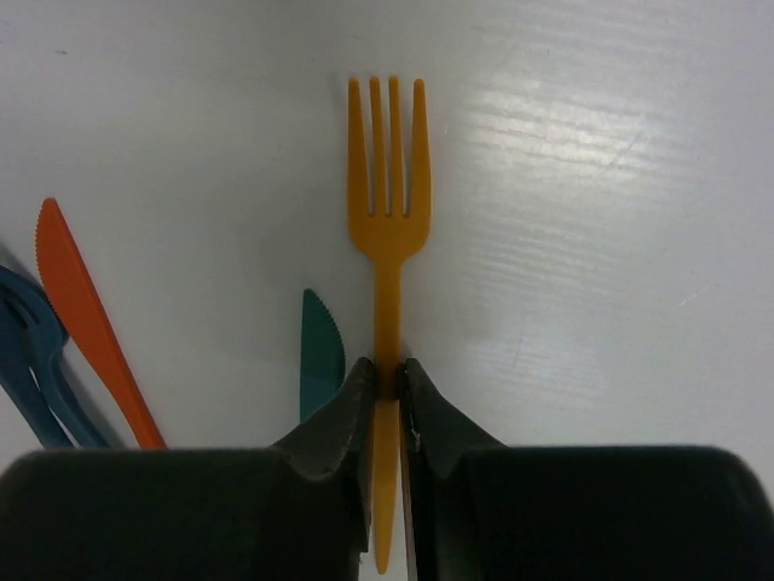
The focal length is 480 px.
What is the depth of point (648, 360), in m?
0.15
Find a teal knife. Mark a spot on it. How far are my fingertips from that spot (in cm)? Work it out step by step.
Where the fingertips would meet: at (386, 368), depth ≈ 14.9 cm
Teal knife: at (321, 357), depth ≈ 15.0 cm
Forward = object depth - fingertip depth = 15.0 - 14.9 = 0.1 cm
Right of the fingertips ≈ -2.1 cm
Down from the fingertips ≈ -0.3 cm
Distance = sqrt(forward^2 + right^2 + down^2) = sqrt(0.1^2 + (-2.1)^2 + (-0.3)^2) = 2.1 cm
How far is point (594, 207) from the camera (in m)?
0.13
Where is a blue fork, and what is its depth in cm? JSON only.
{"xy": [30, 351], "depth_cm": 14.9}
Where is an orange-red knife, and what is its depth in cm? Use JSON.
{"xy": [85, 315], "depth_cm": 14.6}
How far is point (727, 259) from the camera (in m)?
0.13
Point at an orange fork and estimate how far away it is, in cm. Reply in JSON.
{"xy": [387, 218], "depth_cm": 12.9}
